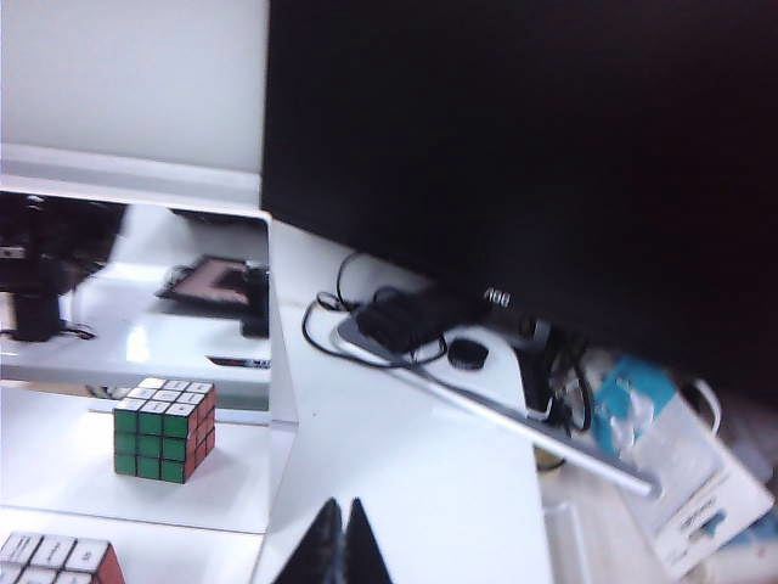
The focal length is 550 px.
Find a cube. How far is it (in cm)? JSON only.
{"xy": [165, 419], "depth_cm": 40.3}
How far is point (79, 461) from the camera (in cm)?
42.7
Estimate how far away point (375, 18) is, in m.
0.436
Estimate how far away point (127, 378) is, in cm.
49.8
